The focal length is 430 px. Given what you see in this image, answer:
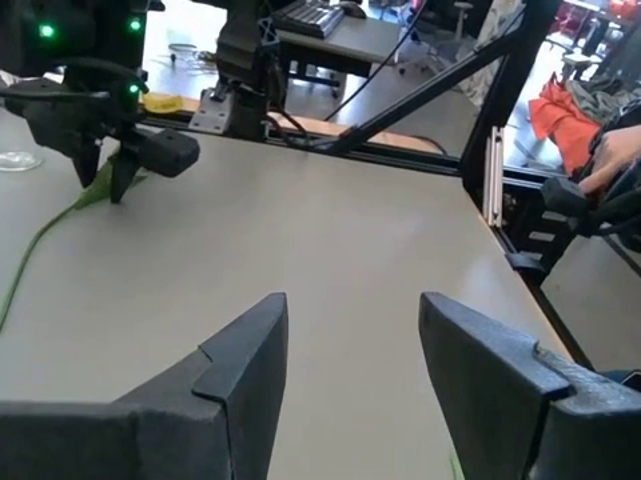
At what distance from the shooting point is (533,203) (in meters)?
0.723

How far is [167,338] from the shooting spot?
13.82 inches

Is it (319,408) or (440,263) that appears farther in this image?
(440,263)

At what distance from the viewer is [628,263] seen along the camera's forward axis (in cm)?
228.3

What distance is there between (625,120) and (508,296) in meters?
0.380

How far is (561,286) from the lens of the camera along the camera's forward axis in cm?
197.7

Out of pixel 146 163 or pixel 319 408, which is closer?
pixel 319 408

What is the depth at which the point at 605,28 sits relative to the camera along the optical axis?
298.0cm

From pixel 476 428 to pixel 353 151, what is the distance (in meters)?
0.652

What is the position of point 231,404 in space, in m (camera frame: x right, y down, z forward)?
(-0.013, 0.023, 0.061)

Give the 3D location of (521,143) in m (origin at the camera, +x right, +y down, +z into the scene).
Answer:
(1.413, -0.681, 3.057)

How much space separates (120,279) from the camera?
0.393 m

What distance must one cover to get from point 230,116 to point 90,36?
31.3 cm

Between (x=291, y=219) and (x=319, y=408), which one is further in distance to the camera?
(x=291, y=219)

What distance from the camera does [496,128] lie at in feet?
2.133

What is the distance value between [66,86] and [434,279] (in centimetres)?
41.1

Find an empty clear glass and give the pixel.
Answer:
[10,134]

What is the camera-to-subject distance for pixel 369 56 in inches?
44.07
